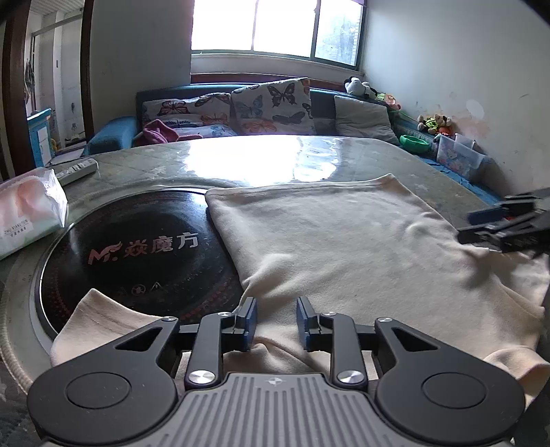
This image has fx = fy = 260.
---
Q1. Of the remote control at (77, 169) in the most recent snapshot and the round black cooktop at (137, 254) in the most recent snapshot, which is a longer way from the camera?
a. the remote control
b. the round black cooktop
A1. a. the remote control

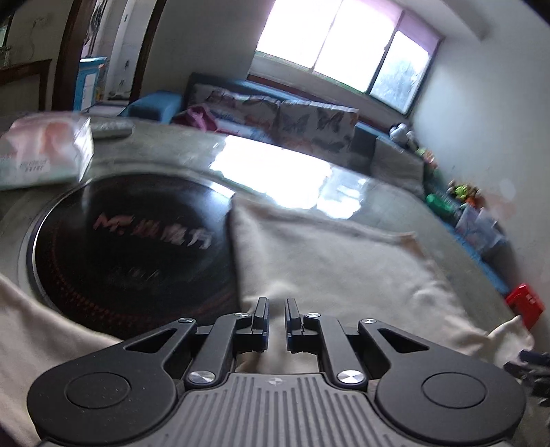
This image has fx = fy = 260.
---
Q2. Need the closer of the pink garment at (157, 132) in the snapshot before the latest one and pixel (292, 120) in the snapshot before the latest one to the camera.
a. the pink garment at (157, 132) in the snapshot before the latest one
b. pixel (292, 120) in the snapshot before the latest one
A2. a. the pink garment at (157, 132) in the snapshot before the latest one

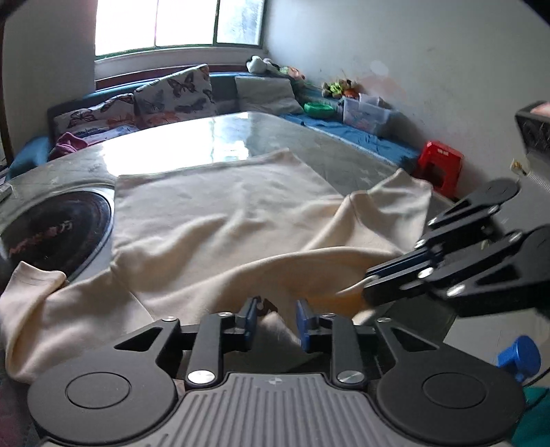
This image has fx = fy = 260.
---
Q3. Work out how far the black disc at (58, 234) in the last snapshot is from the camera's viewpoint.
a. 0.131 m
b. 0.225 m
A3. b. 0.225 m

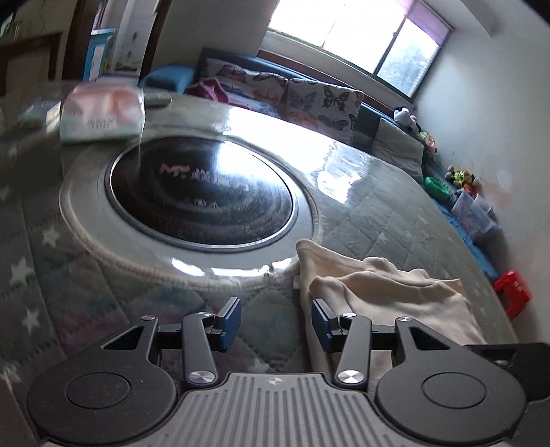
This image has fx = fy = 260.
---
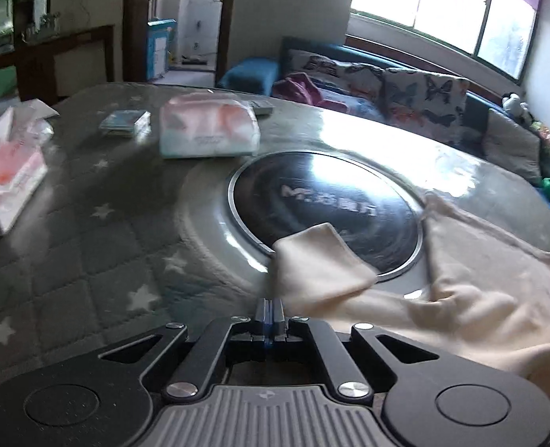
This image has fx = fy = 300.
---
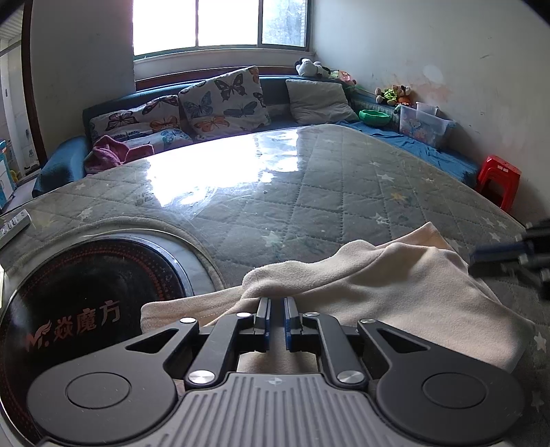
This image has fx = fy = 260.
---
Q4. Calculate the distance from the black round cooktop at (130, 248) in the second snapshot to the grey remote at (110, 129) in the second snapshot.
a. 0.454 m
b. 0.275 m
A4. b. 0.275 m

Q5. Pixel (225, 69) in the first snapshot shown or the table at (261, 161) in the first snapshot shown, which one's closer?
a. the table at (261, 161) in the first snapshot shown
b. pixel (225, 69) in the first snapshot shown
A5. a. the table at (261, 161) in the first snapshot shown

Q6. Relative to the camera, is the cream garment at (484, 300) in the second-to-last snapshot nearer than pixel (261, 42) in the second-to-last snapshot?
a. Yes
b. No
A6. a. Yes

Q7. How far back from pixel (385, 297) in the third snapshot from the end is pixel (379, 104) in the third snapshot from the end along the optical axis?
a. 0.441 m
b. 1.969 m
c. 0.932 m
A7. b. 1.969 m

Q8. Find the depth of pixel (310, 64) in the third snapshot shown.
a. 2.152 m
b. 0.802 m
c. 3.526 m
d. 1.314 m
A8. a. 2.152 m

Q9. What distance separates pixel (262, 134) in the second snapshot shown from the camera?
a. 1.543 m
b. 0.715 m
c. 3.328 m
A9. a. 1.543 m

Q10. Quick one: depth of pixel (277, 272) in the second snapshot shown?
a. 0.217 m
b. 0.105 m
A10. a. 0.217 m

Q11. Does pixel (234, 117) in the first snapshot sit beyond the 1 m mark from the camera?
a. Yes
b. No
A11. a. Yes

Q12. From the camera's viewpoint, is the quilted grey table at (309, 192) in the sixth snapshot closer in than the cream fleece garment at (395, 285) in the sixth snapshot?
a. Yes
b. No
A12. b. No

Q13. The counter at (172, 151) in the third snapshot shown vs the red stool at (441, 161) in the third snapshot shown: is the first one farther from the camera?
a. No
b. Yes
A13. a. No

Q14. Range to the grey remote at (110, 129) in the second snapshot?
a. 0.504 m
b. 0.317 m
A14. b. 0.317 m

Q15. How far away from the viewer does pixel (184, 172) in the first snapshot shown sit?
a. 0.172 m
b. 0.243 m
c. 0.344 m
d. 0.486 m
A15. c. 0.344 m

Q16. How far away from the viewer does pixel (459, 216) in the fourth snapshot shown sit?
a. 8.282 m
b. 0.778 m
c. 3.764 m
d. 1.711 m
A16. d. 1.711 m

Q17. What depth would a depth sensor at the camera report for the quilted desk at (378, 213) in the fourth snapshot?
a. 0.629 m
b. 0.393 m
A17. b. 0.393 m

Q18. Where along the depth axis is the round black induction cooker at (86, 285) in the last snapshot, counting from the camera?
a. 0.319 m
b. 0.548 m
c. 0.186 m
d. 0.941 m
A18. c. 0.186 m

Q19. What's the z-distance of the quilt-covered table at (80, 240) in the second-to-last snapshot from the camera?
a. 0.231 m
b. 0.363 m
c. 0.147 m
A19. a. 0.231 m

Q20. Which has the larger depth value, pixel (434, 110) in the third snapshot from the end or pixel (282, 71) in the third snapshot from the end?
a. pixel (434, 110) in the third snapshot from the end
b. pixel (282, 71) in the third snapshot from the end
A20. a. pixel (434, 110) in the third snapshot from the end

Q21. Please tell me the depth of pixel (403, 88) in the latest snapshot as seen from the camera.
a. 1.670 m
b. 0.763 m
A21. a. 1.670 m

